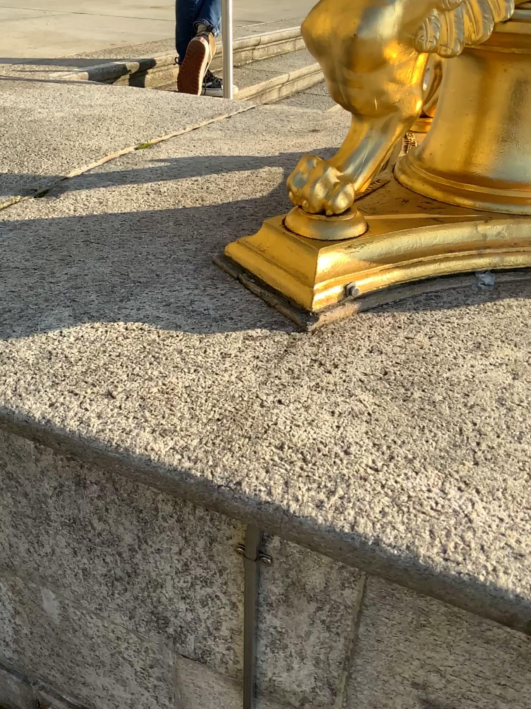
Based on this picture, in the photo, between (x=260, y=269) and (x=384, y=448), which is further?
(x=260, y=269)

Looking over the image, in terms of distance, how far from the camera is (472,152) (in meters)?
0.85

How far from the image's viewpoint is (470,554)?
1.46 feet

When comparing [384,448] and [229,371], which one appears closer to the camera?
[384,448]

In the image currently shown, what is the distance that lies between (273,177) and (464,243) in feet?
1.48

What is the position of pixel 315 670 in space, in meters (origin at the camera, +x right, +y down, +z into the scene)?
(0.07, 0.44, 0.80)

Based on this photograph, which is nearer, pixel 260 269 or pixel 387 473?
pixel 387 473

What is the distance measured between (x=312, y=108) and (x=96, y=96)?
24.9 inches

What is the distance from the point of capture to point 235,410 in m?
0.58

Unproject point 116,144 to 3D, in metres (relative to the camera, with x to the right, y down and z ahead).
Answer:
(-0.32, -0.44, 1.28)

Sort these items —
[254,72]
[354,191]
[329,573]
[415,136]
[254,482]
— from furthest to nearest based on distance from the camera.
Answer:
[254,72] > [415,136] > [354,191] > [329,573] > [254,482]

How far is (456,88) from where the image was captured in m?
0.84

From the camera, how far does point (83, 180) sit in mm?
1088

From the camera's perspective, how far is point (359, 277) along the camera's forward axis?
29.0 inches

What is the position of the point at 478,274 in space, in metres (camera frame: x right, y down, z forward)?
(0.29, -0.10, 0.81)

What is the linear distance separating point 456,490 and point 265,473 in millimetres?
161

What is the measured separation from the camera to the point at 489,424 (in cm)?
56

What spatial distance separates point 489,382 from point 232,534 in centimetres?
35

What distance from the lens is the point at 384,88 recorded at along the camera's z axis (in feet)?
2.25

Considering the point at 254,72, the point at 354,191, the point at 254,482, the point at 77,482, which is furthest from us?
the point at 254,72

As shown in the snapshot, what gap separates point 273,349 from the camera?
66 centimetres

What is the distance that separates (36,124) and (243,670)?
1.25m

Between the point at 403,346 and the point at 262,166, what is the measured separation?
0.65 m
